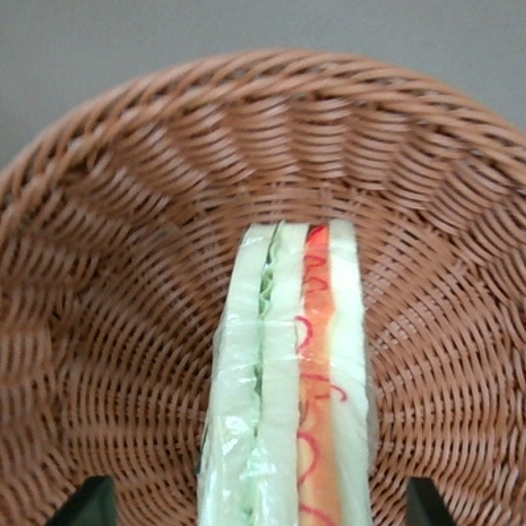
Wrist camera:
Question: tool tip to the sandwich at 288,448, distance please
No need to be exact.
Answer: 2 cm.

